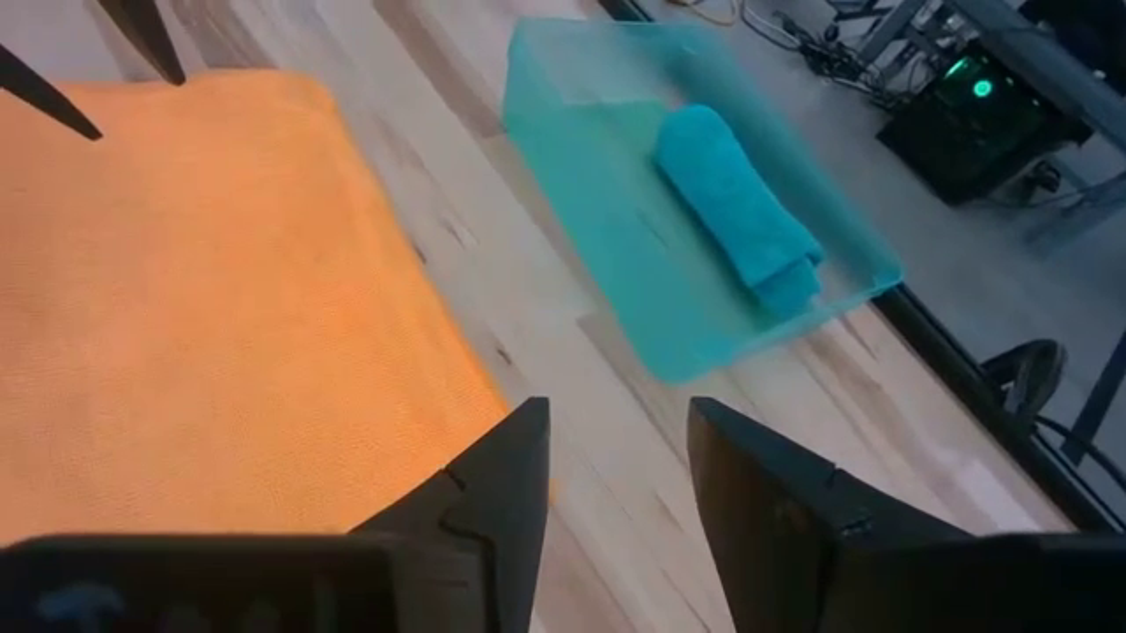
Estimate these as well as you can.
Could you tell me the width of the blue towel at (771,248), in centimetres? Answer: 5
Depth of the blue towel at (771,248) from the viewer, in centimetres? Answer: 38
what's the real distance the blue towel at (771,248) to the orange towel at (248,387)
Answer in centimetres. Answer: 31
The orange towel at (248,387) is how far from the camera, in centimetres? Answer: 26
